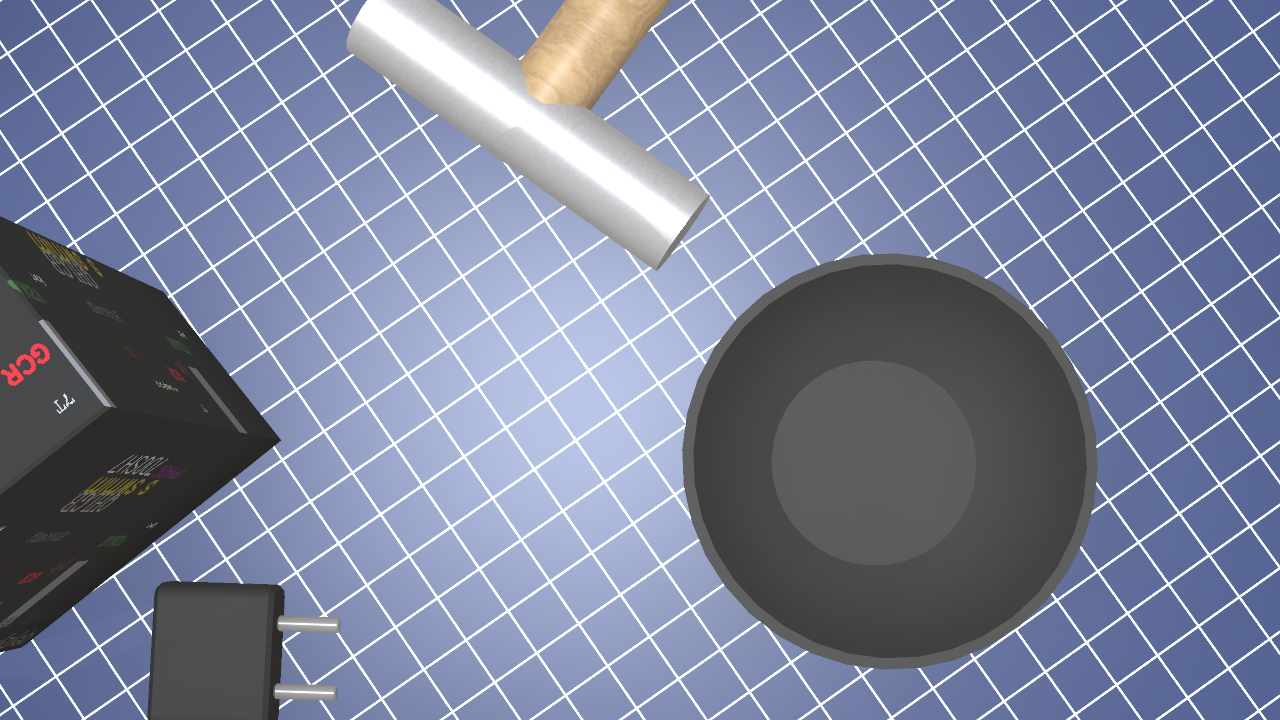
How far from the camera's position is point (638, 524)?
1.648 ft

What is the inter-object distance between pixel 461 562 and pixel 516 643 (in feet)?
0.09

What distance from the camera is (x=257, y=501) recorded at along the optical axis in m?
0.50

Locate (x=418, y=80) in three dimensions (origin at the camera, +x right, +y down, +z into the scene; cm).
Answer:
(-6.3, -7.9, 49.1)

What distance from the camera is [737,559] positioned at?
0.48 meters

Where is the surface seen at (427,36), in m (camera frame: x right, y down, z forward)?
(-0.060, -0.091, 0.488)

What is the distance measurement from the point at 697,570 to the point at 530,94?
14.4 centimetres

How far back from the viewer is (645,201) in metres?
0.48

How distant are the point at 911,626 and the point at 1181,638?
8.4cm

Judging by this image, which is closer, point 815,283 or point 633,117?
point 815,283

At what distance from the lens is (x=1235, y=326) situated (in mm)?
508

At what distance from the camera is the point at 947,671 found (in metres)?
0.50

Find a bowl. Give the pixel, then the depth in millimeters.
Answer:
(889, 461), 500 millimeters

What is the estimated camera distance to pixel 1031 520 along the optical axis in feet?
1.59

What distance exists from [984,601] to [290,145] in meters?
0.24

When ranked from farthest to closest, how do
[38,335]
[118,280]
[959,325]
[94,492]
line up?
[959,325] → [118,280] → [94,492] → [38,335]

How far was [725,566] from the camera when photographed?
0.47 m

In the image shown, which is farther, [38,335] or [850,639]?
[850,639]
